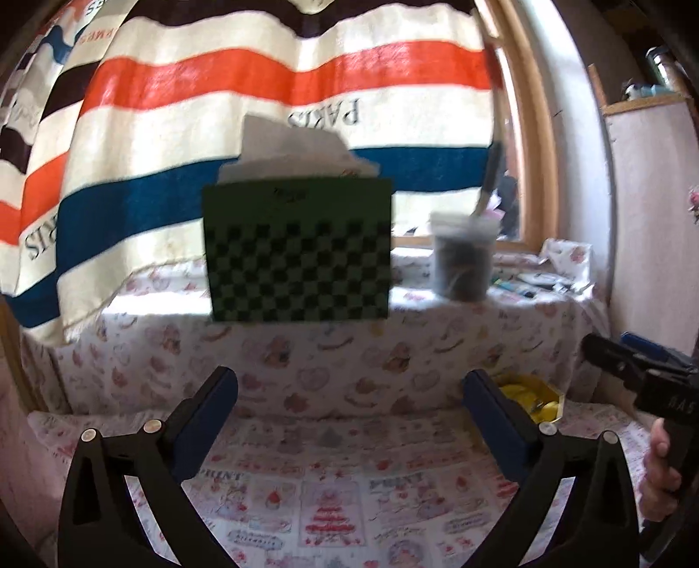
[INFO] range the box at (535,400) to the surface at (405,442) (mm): 176
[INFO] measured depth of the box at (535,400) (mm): 258
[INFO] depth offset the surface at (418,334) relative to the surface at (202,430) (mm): 210
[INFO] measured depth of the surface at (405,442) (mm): 258
